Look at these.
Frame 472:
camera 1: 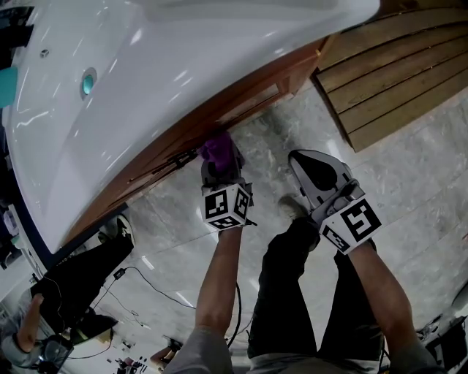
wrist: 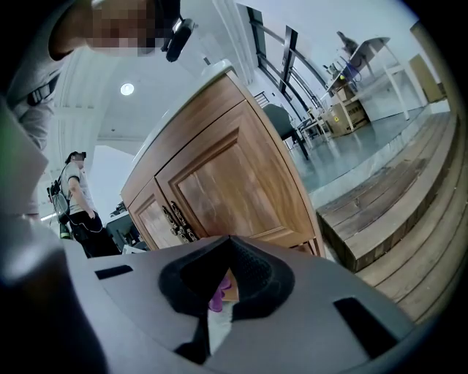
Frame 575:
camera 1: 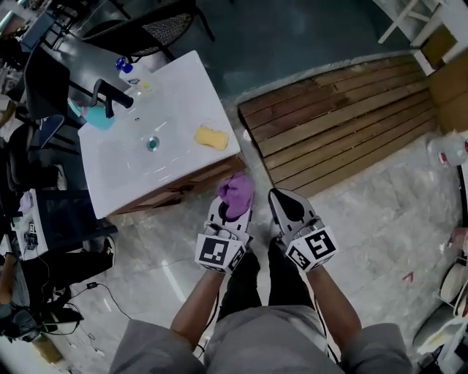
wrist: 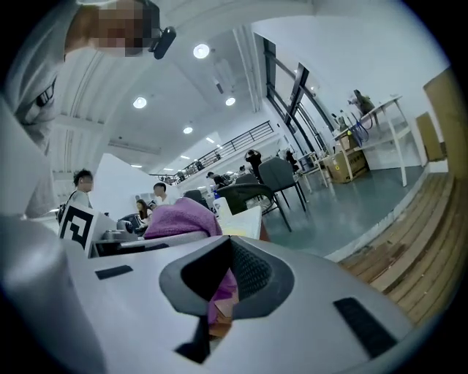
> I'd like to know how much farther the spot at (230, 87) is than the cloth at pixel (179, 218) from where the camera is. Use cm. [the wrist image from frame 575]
387.6
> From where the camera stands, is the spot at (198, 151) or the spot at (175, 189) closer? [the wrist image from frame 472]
spot at (198, 151)
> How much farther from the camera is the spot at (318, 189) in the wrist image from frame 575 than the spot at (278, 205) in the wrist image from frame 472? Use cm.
157.8
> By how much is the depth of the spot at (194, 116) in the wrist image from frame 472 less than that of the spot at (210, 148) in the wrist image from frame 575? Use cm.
615.1
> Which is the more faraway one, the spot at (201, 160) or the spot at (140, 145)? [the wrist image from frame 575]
spot at (201, 160)
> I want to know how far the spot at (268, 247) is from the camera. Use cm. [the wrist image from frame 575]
6.2
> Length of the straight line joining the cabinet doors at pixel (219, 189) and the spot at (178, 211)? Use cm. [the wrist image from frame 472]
12.4
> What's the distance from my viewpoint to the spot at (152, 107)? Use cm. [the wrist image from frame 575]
317.3
